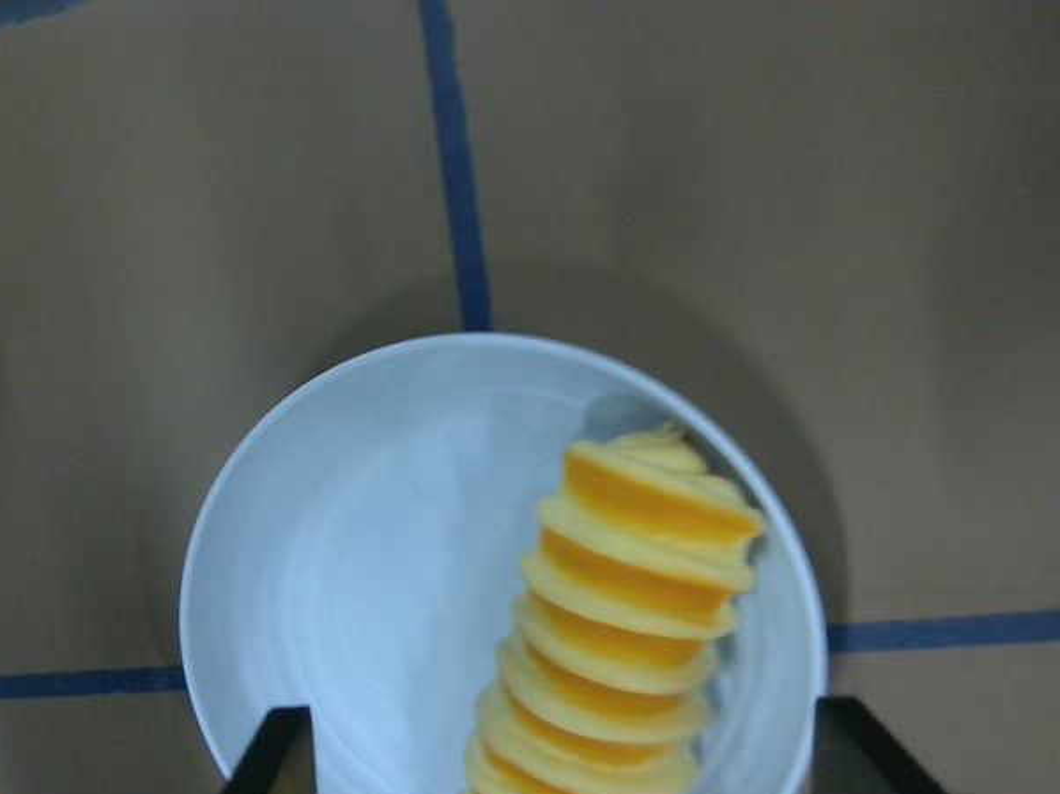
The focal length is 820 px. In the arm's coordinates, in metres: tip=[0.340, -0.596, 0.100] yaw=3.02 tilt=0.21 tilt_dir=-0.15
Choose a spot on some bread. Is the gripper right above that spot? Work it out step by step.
Bread: pixel (616, 637)
Spot straight below the gripper: (591, 614)
Error right in the image ≈ 0.007 m
Error up in the image ≈ -0.006 m
Image right, in the arm's axes = (cos(yaw), sin(yaw)) = (cos(3.02), sin(3.02)) = (-0.993, 0.121)
Image up, in the arm's axes = (-sin(yaw), cos(yaw)) = (-0.121, -0.993)
Move = error right × image right + error up × image up = 0.007 × (-0.993, 0.121) + (-0.006) × (-0.121, -0.993) = (-0.006, 0.007) m
Target = tip + move = (0.340, -0.596) + (-0.006, 0.007) = (0.334, -0.589) m
Distance to move = √((-0.006)² + 0.007²) = 0.009 m
Lined up (within 0.02 m)? 0.009 < 0.02, so yes
